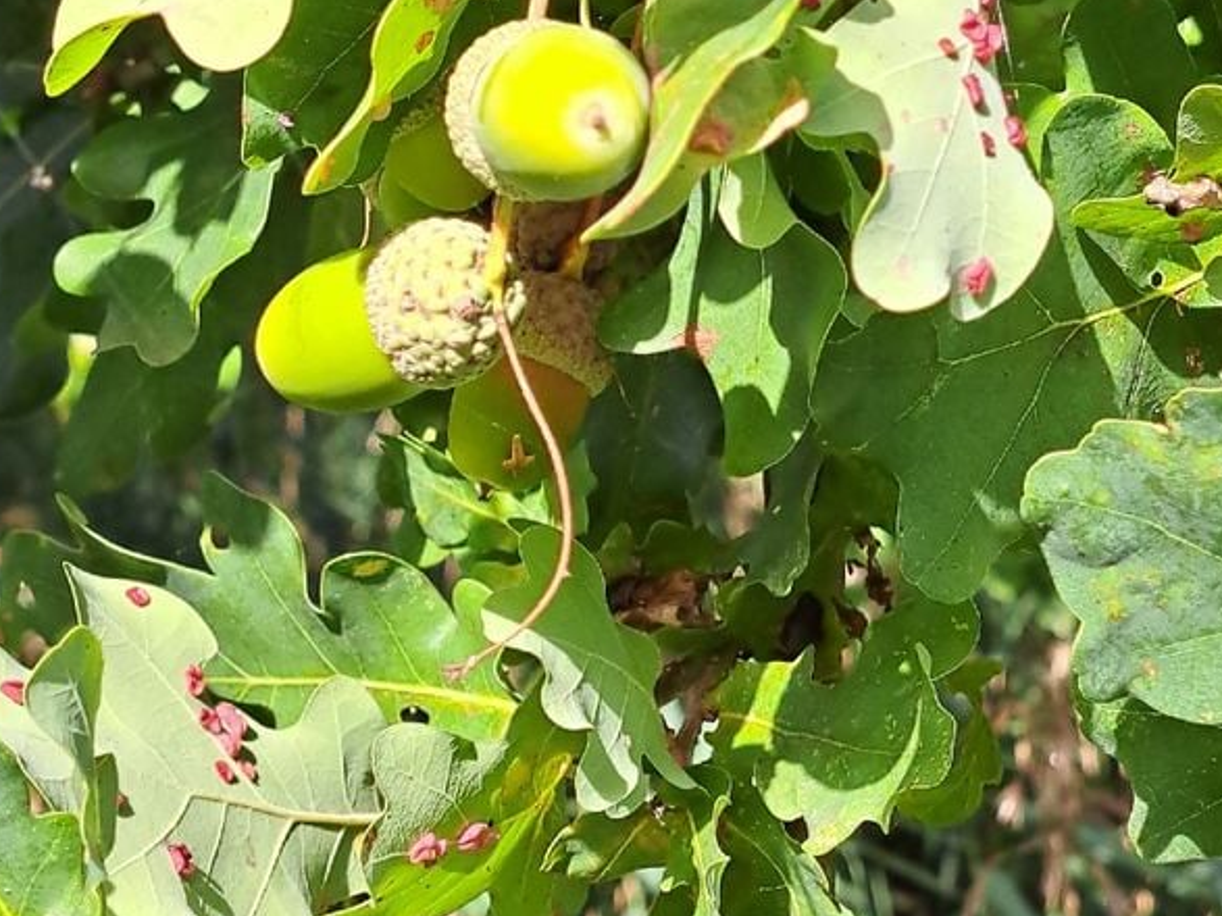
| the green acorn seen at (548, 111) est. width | 1.8 cm |
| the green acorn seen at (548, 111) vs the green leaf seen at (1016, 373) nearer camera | the green acorn |
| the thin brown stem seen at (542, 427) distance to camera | 30.8 cm |
